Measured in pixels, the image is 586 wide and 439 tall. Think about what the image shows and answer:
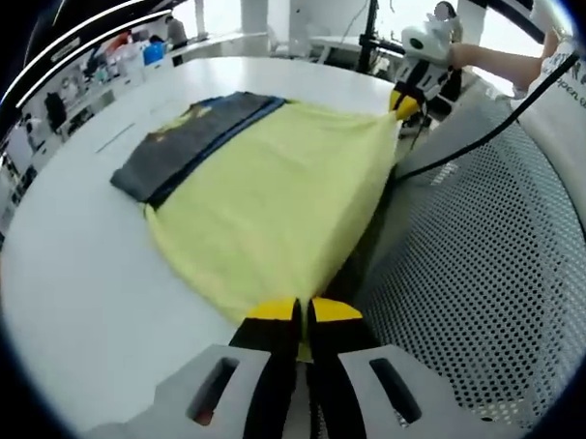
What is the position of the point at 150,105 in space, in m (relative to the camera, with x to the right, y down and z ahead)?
(-0.421, -0.322, 0.420)

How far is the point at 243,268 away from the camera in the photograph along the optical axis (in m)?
0.160

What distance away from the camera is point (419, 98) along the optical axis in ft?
0.752

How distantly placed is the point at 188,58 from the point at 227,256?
368.7 cm

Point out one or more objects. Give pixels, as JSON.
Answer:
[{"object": "white counter", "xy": [89, 274]}]

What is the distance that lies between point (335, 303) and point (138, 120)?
1.896 ft

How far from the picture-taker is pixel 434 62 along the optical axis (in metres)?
0.185

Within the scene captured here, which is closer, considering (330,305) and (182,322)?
(330,305)

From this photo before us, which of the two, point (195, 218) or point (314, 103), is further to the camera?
point (314, 103)

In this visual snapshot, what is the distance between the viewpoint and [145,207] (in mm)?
202

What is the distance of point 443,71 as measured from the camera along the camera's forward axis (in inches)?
7.49

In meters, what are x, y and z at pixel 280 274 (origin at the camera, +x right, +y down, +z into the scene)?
(-0.009, 0.041, 0.150)

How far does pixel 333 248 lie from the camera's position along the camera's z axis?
0.137 metres

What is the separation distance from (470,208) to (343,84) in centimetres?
50.2

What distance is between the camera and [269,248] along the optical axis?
6.76 inches

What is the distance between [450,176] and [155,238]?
27.6 centimetres

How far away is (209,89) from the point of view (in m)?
0.436

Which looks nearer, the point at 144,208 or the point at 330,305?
the point at 330,305
